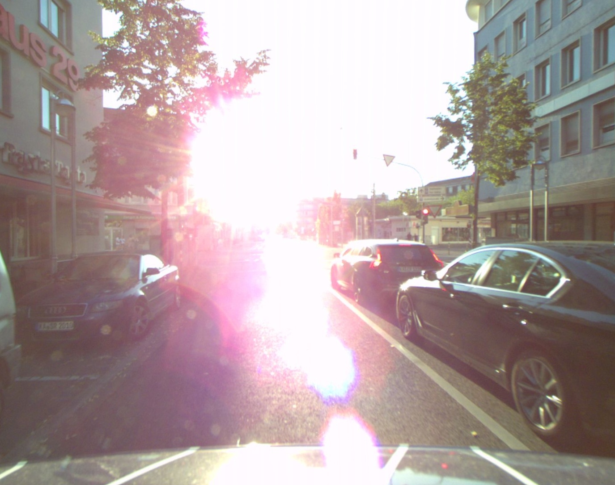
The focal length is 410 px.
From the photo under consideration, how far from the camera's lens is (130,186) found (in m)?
10.9

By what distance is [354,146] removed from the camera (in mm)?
22206

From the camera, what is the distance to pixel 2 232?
30.4 feet

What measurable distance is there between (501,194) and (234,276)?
1621 centimetres

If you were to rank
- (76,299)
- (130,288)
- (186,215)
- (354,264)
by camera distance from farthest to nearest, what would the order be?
(186,215), (354,264), (130,288), (76,299)

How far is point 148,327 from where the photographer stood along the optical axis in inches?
242

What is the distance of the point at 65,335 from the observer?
496 centimetres

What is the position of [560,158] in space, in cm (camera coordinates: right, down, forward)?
(1113, -377, 1965)

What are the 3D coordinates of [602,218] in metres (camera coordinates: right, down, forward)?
(11.50, -0.94, 17.57)

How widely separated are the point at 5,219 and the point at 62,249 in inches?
117

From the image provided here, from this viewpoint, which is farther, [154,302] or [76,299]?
[154,302]

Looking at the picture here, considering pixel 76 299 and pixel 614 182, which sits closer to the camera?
pixel 76 299

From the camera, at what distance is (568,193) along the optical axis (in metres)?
19.2

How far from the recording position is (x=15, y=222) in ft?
33.8

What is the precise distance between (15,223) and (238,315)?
7.01 meters

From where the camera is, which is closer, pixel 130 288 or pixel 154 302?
pixel 130 288

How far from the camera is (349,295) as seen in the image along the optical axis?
37.8 feet

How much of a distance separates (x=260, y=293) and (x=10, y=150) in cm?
754

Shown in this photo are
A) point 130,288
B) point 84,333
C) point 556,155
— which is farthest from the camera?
point 556,155

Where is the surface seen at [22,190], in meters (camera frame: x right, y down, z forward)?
(-6.61, -1.19, 8.67)

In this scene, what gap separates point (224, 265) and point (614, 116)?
18.6m

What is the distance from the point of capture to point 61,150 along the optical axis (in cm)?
1214

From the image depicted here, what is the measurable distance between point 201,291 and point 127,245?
97.6 feet
